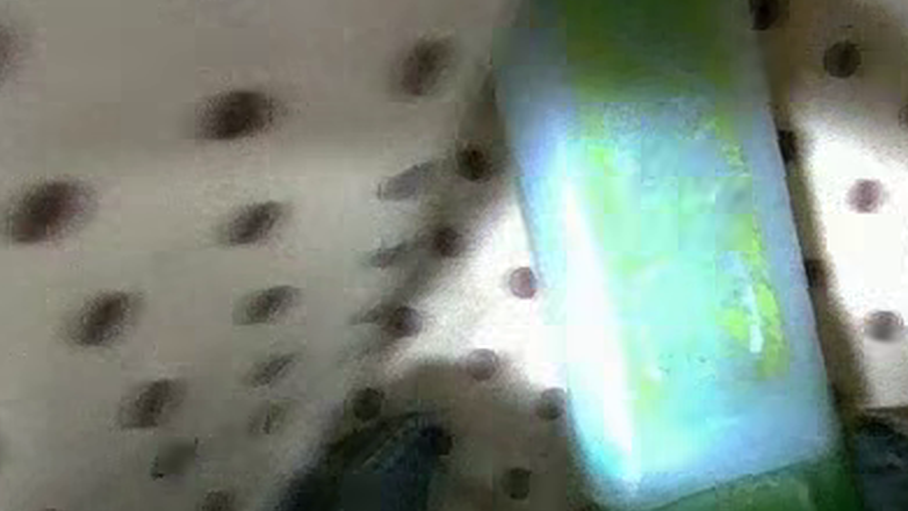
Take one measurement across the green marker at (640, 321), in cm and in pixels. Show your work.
Real size ≈ 2.5 cm
Opposite edges: (551, 340), (803, 288)
Apparent size = √((803 - 551)² + (340 - 288)²) = 257 px
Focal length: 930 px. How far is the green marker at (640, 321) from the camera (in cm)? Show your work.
Distance = focal length · real size / apparent size = 930 · 2.5 / 257 = 9.0 cm
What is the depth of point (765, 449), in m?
0.091
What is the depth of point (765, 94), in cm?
8.5
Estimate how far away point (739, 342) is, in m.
0.090
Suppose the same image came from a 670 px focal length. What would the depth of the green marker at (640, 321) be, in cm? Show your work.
Distance = focal length · real size / apparent size = 670 · 2.5 / 257 = 6.5 cm
